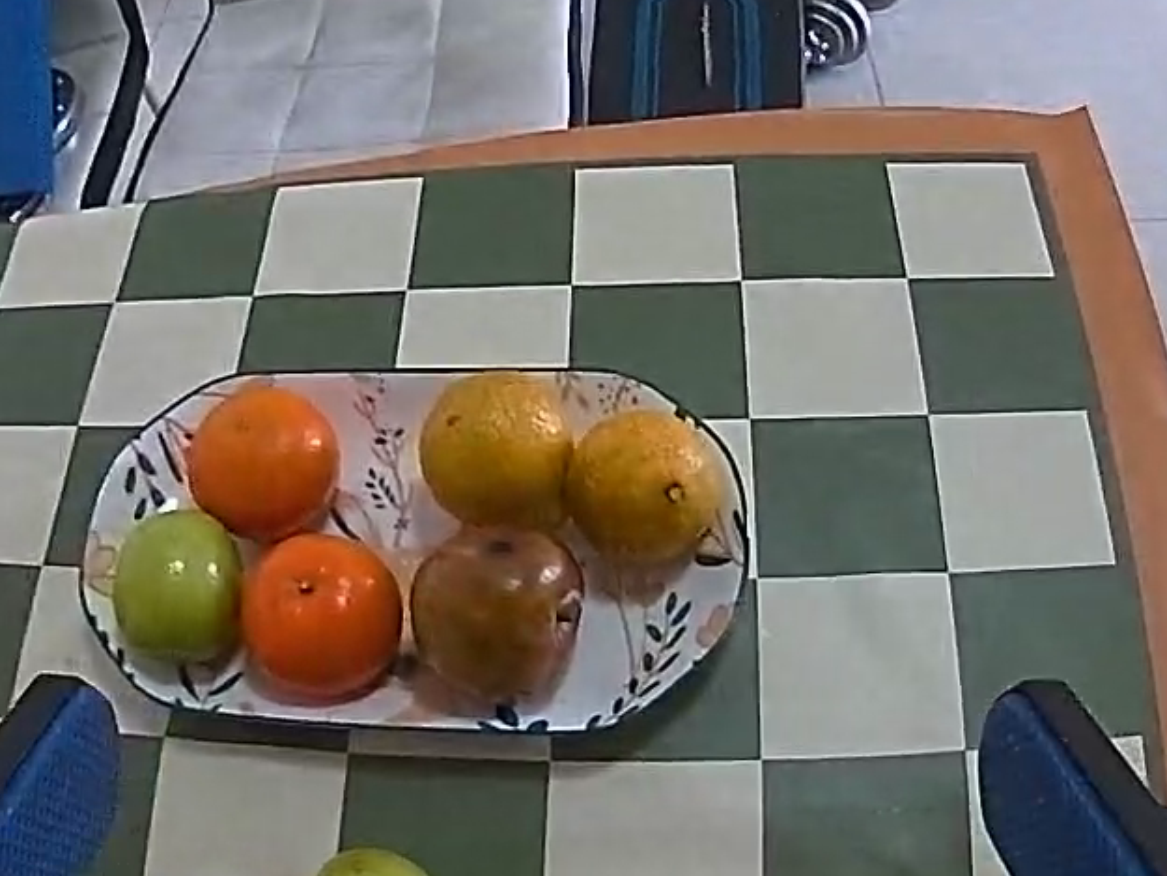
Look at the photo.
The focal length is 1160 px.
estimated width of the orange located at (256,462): 6.2 cm
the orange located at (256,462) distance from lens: 44.6 cm
